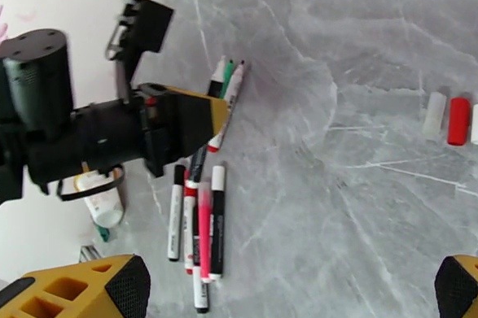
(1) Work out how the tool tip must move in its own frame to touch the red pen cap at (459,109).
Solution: right 137 mm / down 34 mm / forward 174 mm
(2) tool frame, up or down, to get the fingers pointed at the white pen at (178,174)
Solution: down
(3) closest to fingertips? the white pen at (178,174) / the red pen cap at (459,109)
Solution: red pen cap
